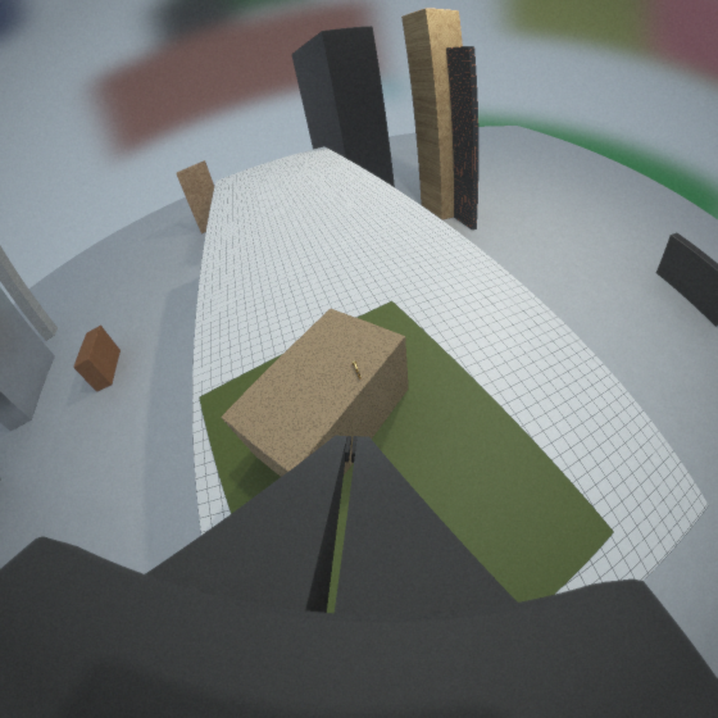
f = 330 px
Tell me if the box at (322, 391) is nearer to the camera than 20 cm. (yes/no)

No

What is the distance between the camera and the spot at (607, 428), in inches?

Approx. 13 in

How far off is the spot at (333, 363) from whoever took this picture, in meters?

Approx. 0.35 m

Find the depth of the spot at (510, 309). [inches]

Approx. 20 in

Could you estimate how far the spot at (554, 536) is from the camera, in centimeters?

Approx. 27 cm

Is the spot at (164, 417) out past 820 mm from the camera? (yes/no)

Yes

